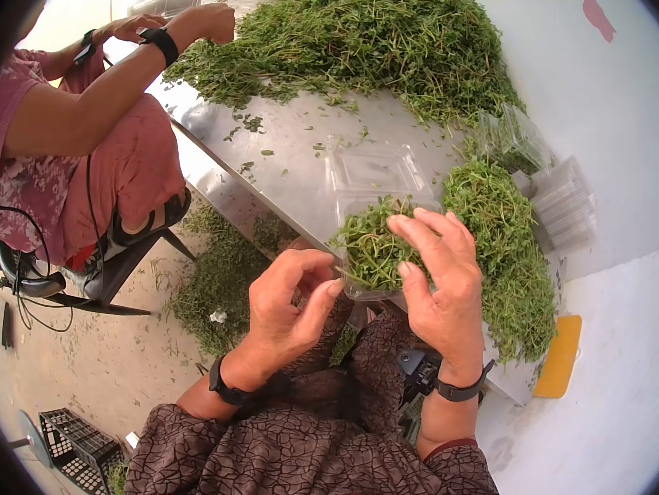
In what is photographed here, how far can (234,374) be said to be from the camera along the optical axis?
0.217m

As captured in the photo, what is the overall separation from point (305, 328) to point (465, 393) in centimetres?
18.2

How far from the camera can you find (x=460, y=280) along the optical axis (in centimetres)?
17.5

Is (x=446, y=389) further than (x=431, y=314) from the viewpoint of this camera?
Yes

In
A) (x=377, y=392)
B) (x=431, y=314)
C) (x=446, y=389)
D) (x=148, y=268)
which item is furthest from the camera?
(x=148, y=268)

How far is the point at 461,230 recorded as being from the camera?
21.4 centimetres

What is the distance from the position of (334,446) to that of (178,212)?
617 millimetres

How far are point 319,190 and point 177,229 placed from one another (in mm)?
924

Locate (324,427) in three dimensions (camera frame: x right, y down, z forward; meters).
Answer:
(-0.009, 0.219, 0.253)

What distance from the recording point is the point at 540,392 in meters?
0.582

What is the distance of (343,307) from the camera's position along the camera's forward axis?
462mm

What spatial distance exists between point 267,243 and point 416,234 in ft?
2.374

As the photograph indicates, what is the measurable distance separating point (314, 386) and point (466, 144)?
512 millimetres

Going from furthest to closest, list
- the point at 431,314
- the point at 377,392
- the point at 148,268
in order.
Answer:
the point at 148,268 → the point at 377,392 → the point at 431,314

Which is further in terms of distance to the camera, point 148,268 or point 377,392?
point 148,268

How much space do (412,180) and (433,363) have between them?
23.5cm

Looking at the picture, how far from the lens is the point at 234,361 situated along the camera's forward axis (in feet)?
0.734

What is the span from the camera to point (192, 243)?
0.958m

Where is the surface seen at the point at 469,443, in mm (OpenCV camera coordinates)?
(169, 243, 206)

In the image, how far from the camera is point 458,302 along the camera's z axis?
0.176m

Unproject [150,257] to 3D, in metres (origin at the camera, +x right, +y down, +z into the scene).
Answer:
(-0.776, 0.040, 0.896)

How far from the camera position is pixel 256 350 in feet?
0.693

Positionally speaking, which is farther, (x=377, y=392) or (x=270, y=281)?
(x=377, y=392)
